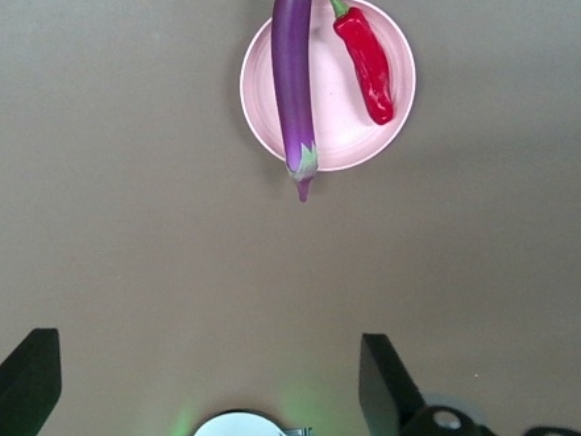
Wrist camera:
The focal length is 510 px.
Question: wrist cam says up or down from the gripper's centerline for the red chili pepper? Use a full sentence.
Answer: To point right at the red chili pepper, the image-frame shift for the gripper is up.

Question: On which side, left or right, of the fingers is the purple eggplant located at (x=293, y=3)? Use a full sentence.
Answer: Compared with the jaws, the purple eggplant is off to the right.

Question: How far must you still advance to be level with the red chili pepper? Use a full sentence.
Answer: Depth-wise, along the approach, the red chili pepper lies in front of the fingers by 0.392 m.

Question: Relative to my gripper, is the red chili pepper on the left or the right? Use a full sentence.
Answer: The side of the gripper that the red chili pepper is on is the right.

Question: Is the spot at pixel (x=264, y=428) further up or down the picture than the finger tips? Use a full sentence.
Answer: The spot at pixel (x=264, y=428) is further down in the picture.

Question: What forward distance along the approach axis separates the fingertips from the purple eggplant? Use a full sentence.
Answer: The axial distance from the jaws to the purple eggplant is 0.367 m.

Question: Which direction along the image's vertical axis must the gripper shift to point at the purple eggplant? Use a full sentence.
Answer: Seen from the hand camera, aiming at the purple eggplant calls for a shift up.

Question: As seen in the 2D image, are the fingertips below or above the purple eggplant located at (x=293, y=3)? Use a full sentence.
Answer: In the 2D image, the fingertips are below the purple eggplant located at (x=293, y=3).

